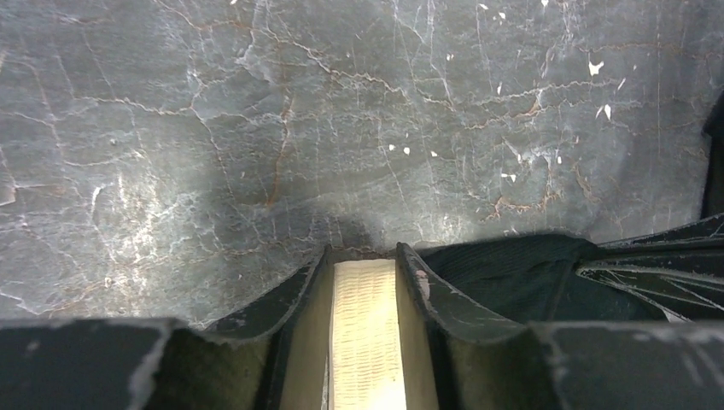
Is the spot at (43, 248) more in the foreground than the spot at (469, 76)? Answer: yes
I need to know which of the spot at (237, 122) and the spot at (411, 49) is farther from the camera. Answer in a sentence. Answer: Between the spot at (237, 122) and the spot at (411, 49), the more distant from the lens is the spot at (411, 49).
I want to know how far the spot at (277, 102) is from the camera. Tell me briefly. Answer: The spot at (277, 102) sits 0.137 m from the camera.
How far is the spot at (186, 76) from where the picture was taken? Answer in a sentence. Answer: The camera sees the spot at (186, 76) at a depth of 0.125 m.
From this vantage point, how far off is the spot at (197, 100)? Answer in a sentence. Answer: Relative to the camera, the spot at (197, 100) sits at a depth of 0.127 m.
Please estimate how far the spot at (411, 49) lies from the spot at (197, 100). Answer in a sentence. Answer: Taking depth into account, the spot at (411, 49) and the spot at (197, 100) are 0.086 m apart.
